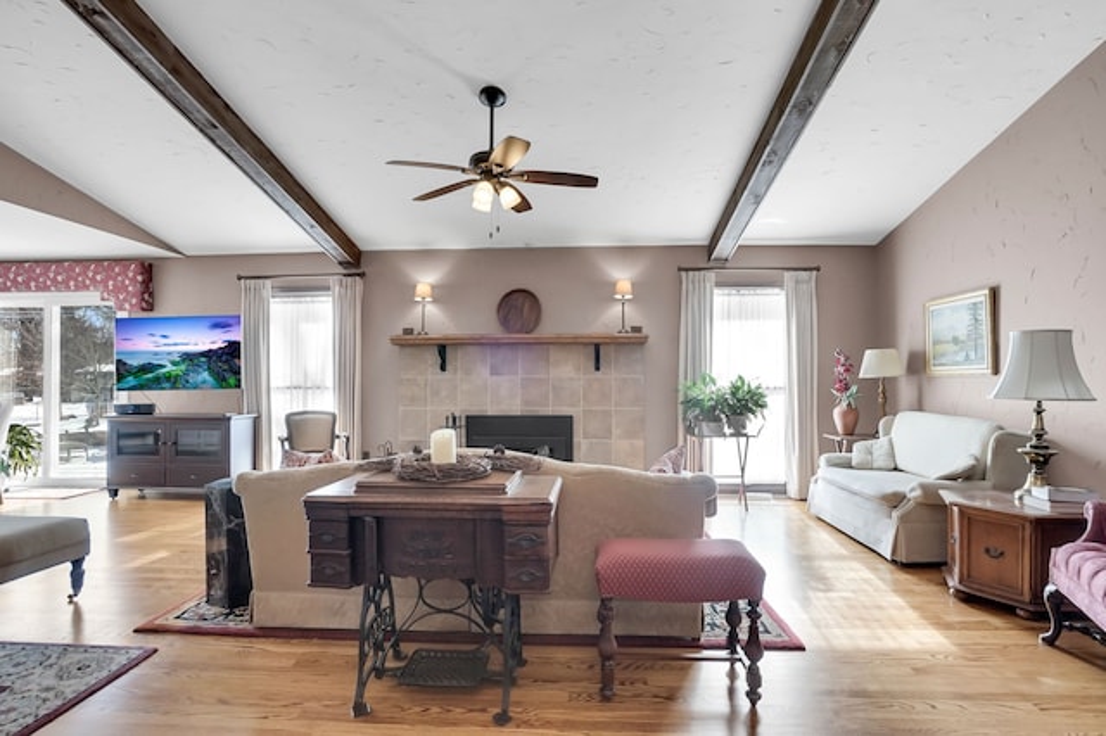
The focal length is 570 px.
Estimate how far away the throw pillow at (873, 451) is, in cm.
459.2
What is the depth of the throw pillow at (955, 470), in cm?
359.8
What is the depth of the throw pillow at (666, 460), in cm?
281.8
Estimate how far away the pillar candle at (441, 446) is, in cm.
203.7
